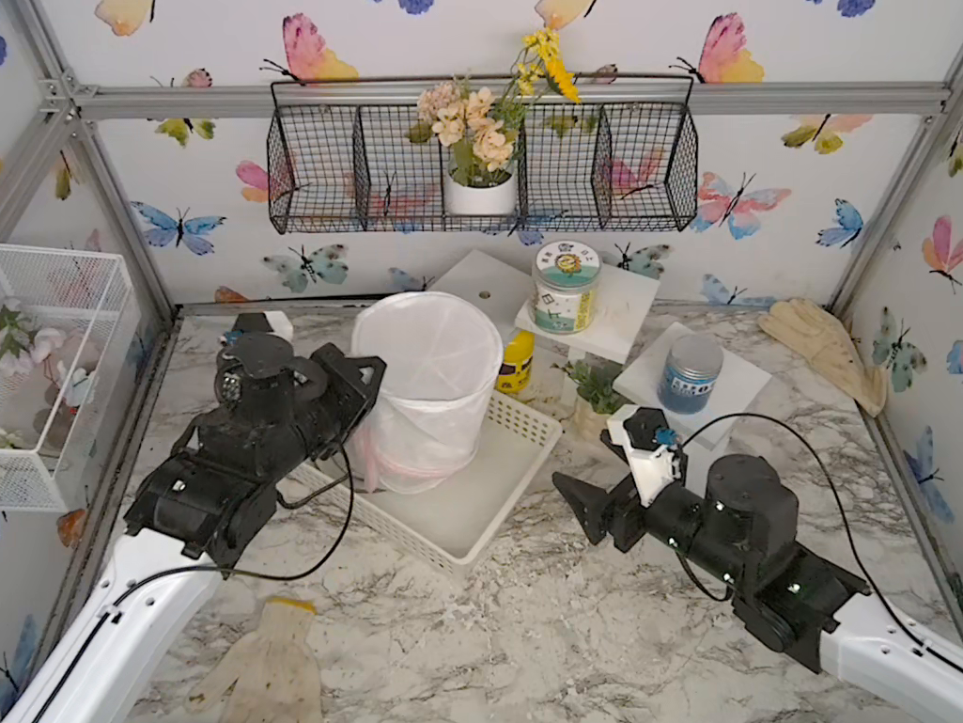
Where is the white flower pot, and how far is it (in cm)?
(500, 198), 92.9 cm
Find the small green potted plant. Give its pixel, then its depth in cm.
(595, 381), 100.7 cm
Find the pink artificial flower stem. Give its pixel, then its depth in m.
(15, 341), 0.762 m
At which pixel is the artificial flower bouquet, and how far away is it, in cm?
(479, 131), 82.4 cm
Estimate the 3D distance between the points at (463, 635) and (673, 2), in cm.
83.3
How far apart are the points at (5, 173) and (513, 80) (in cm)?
61.1
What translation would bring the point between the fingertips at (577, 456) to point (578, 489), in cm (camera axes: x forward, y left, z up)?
-6.6, 0.9, -2.5
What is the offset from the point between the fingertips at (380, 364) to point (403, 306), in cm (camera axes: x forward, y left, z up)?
5.4, -1.8, 6.4
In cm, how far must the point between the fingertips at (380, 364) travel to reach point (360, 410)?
10.4
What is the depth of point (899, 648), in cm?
51.9
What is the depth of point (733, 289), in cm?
125.5
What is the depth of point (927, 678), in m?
0.499
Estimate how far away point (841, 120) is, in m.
1.012
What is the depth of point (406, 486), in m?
0.984
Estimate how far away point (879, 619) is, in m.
0.544
